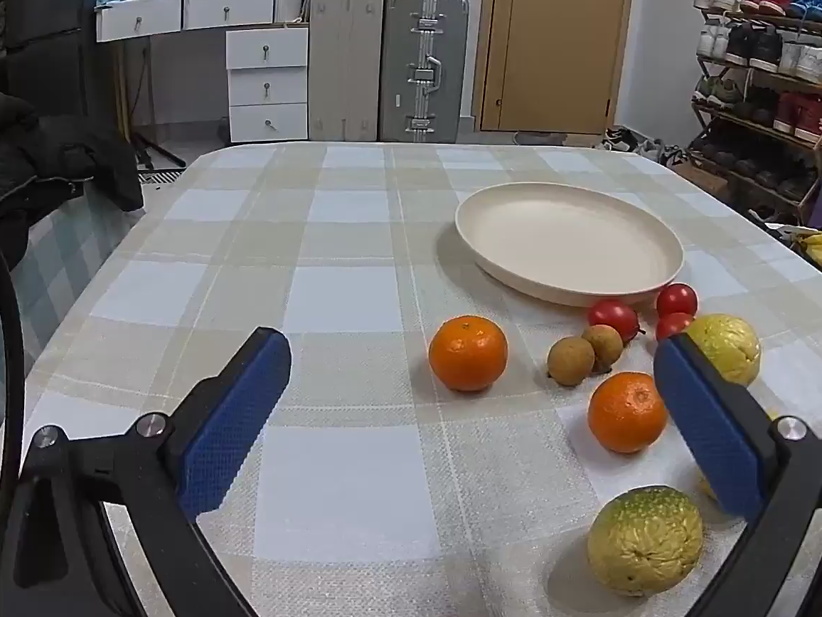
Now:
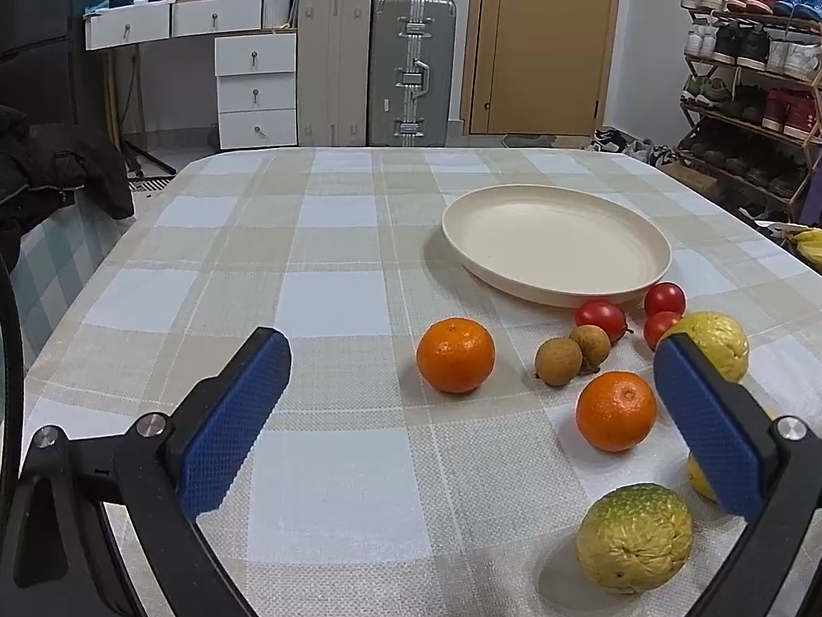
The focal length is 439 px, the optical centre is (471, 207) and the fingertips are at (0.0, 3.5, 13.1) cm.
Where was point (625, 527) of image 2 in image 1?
[637, 530]
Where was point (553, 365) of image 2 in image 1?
[566, 364]
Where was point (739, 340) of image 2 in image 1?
[751, 343]
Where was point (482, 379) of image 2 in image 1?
[494, 378]
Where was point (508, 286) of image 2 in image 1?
[521, 284]
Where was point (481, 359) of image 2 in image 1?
[494, 357]
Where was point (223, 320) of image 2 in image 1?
[232, 314]
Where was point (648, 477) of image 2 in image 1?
[659, 479]
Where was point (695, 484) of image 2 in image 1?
[703, 485]
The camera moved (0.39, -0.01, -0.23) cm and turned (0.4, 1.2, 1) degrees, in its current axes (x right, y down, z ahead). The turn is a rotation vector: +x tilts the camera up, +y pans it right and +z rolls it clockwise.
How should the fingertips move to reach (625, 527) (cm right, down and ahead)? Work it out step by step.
Same point in image 1: (637, 530)
Lens distortion: too large to triangulate
Depth by eye ≈ 13.3 cm
Right of the camera ≈ 6.2 cm
Down from the camera ≈ 12.8 cm
From the fingertips = (right, down, depth) - fingertips = (6.2, 12.8, 13.3) - (0.0, 3.5, 13.1) = (6.2, 9.3, 0.2) cm
If I closed now, would that point be between the fingertips? no
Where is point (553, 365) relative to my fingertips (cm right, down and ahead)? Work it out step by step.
Same point in image 1: (566, 364)
Lens distortion: small
With the camera's turn undone = (566, 364) rotated by (-0.4, -1.2, -1) degrees = (559, 365)
Shift in x = 559 - 553 = 6 px, too small to triangulate
Depth by eye ≈ 26.5 cm
Right of the camera ≈ 5.3 cm
Down from the camera ≈ 10.1 cm
From the fingertips = (right, down, depth) - fingertips = (5.3, 10.1, 26.5) - (0.0, 3.5, 13.1) = (5.3, 6.6, 13.4) cm
If I closed now, would that point be between the fingertips? no
